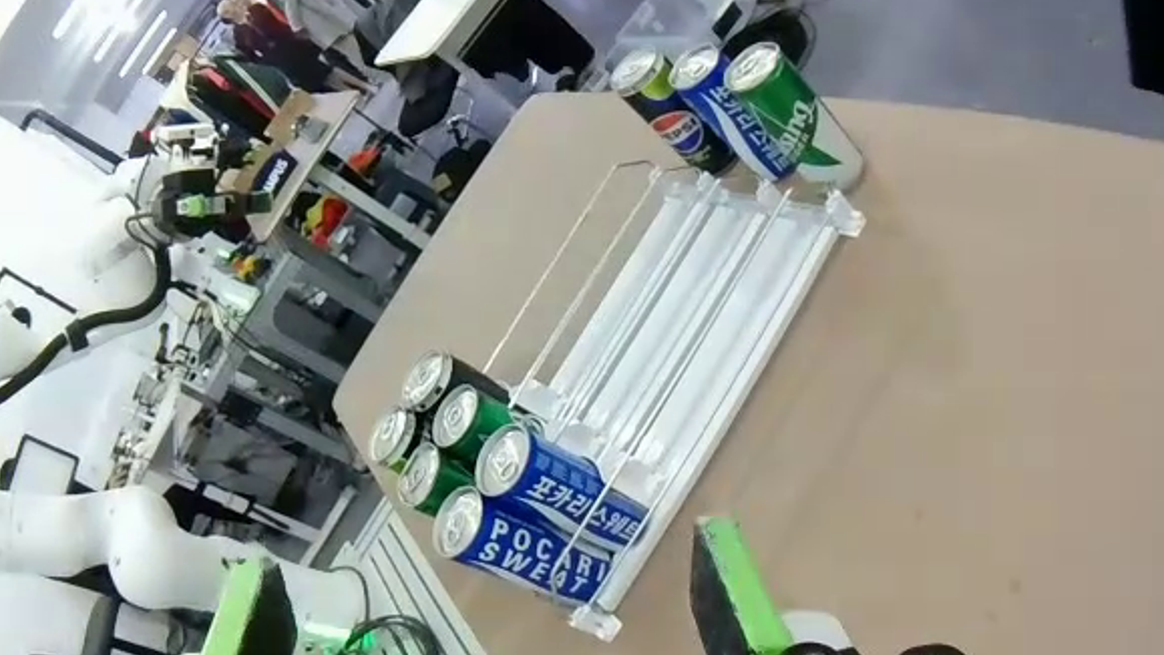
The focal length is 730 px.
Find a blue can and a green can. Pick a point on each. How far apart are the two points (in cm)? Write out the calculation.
Blue can: at (481, 535), depth ≈ 46.6 cm
Green can: at (766, 83), depth ≈ 49.3 cm
Offset in the image plane ≈ 37.8 cm
Depth offset = 49.3 − 46.6 = 2.7 cm
Total distance = √(offset in the image plane² + depth offset²) = √(37.8² + 2.7²) = 37.9 cm
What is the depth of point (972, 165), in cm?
46.9
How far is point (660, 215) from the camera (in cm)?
71.2
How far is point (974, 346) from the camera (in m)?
0.415
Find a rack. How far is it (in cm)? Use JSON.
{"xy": [672, 328], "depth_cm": 62.4}
